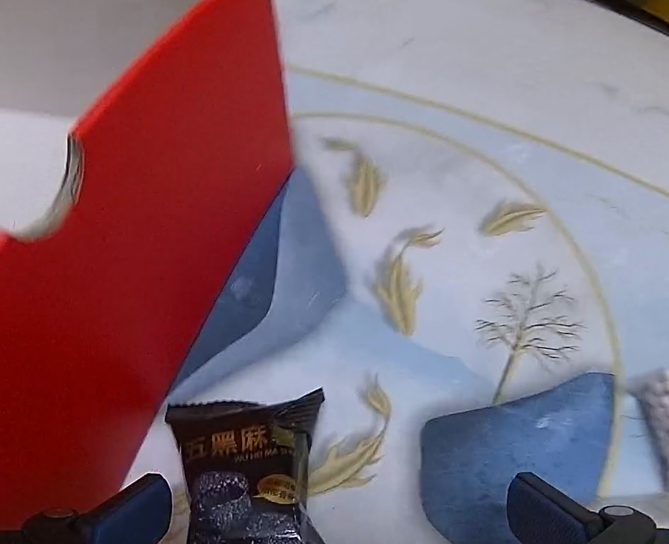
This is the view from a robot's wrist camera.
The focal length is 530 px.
how far away is the spot at column 108, row 336 from the camera in this shot
Use a full sentence.
The picture puts the spot at column 108, row 336 at a depth of 14.6 centimeters.
Find the depth of the spot at column 102, row 151. Use a full sentence.
Seen from the camera, the spot at column 102, row 151 lies at a depth of 12.2 centimeters.
Locate a red box with one point.
column 77, row 305
Give the pixel coordinates of a black snack packet.
column 252, row 504
